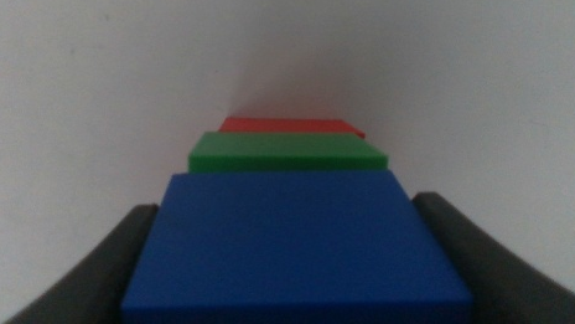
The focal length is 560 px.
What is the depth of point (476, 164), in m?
0.239
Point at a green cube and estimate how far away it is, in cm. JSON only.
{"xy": [227, 152], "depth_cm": 19.2}
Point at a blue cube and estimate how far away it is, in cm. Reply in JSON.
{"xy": [281, 247], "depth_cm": 11.3}
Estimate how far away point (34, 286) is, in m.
0.237
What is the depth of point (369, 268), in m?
0.106
